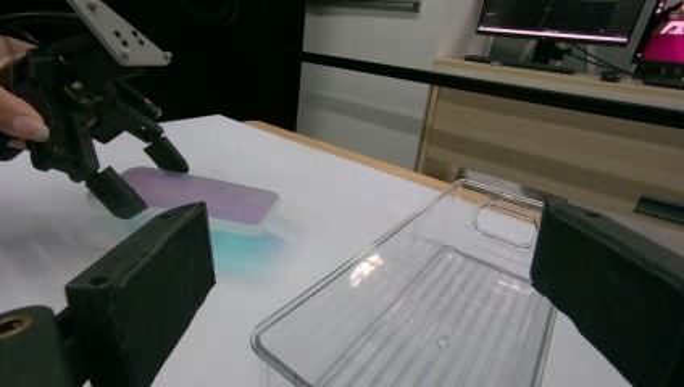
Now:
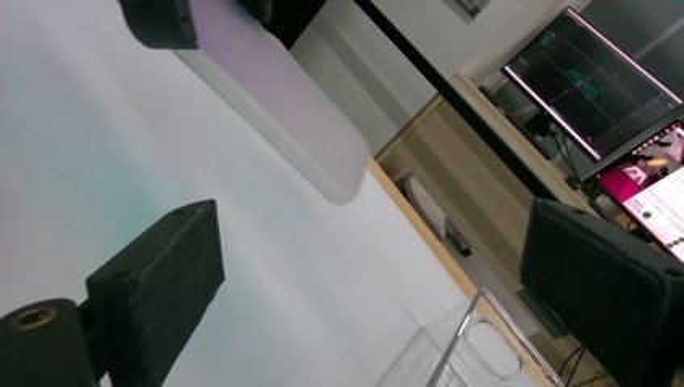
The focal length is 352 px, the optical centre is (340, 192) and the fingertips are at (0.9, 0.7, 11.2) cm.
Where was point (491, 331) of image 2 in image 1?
[498, 214]
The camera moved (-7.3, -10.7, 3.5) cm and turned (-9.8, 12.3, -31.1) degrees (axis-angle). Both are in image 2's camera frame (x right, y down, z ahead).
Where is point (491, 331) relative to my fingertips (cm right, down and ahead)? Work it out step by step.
In image 1: (498, 214)
Lens distortion: small
With the camera's turn undone = (498, 214) rotated by (9.8, -12.3, 31.1) degrees = (400, 210)
Disparity in y = 210 − 331 = -121 px
Pixels from centre = 210 − 192 = 18 px
Depth = (focal length × move down − pixels from centre × move ahead) ÷ disparity = (352 × (-10.7) − 18 × 3.5) ÷ (-121) = (-3766.4 − 63) ÷ (-121) = -3829.4 ÷ (-121) = 31.6 cm
Right of the camera = (x − centre x) × depth ÷ focal length = (491 − 340) × 31.6 ÷ 352 = 13.6 cm
Down from the camera = (y − centre y) × depth ÷ focal length = (331 − 192) × 31.6 ÷ 352 = 12.5 cm
Offset = (right, down, depth) − fingertips = (13.6, 12.5, 31.6) − (0.9, 0.7, 11.2) = (12.7, 11.8, 20.4) cm
Would the fingertips close on that exact spot? no
